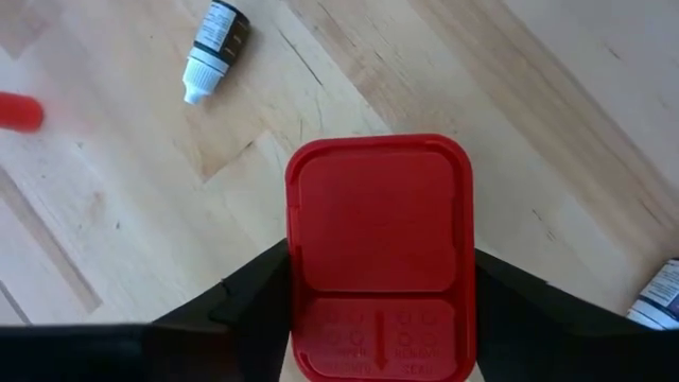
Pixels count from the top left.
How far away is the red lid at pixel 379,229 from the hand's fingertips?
~0.027 m.
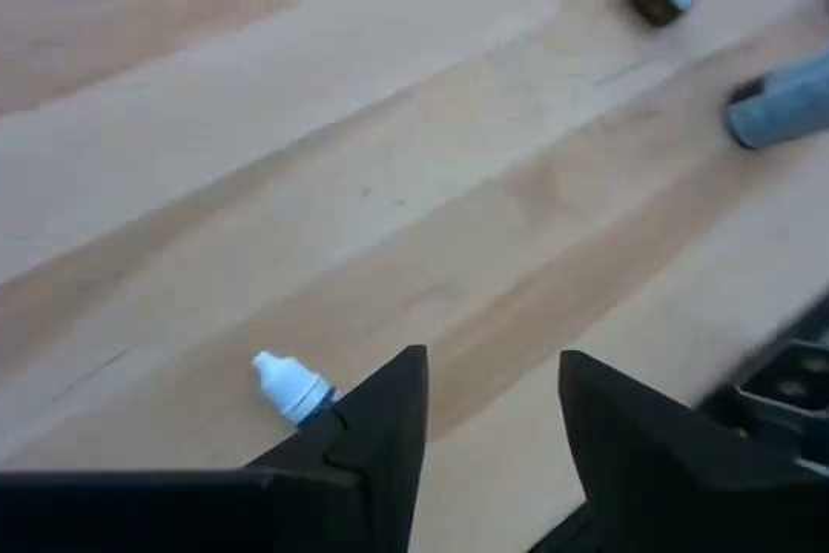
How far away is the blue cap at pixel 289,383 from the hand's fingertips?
~0.085 m.
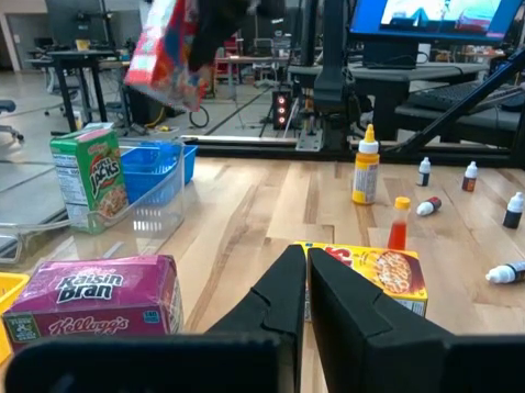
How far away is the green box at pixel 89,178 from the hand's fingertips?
~0.427 m.
